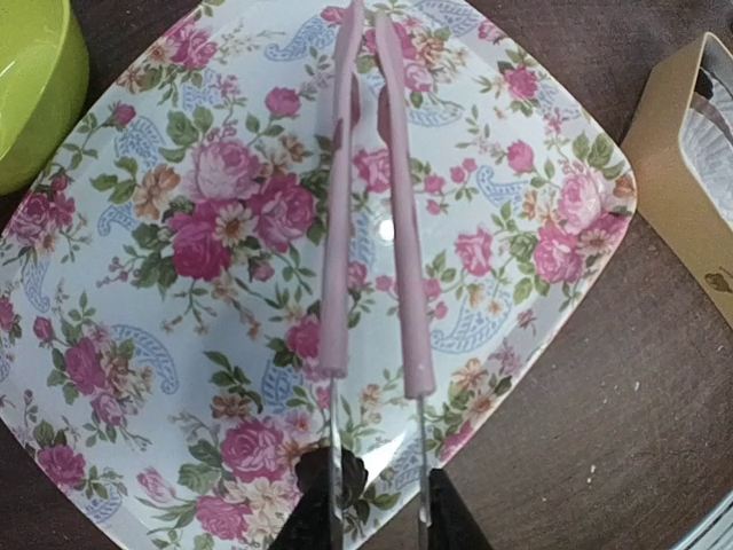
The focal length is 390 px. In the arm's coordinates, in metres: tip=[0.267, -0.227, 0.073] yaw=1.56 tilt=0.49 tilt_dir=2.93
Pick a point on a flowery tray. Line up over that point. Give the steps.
Flowery tray: at (164, 392)
Spot straight below the gripper: (366, 424)
Gap right in the picture: about -0.085 m
Gap up in the picture: about 0.011 m
Picture right, in the arm's axes = (cos(yaw), sin(yaw)) = (cos(1.56), sin(1.56)) = (0.011, 1.000)
Picture up, in the arm's axes = (-sin(yaw), cos(yaw)) = (-1.000, 0.011)
Move = gap right * picture right + gap up * picture up = -0.085 * (0.011, 1.000) + 0.011 * (-1.000, 0.011) = (-0.012, -0.085) m
New position = tip + move = (0.267, -0.227) + (-0.012, -0.085) = (0.255, -0.312) m
Length of the move = sqrt((-0.012)^2 + (-0.085)^2) = 0.086 m
Lined up to begin with (within 0.02 m)? 0.086 >= 0.02, so no
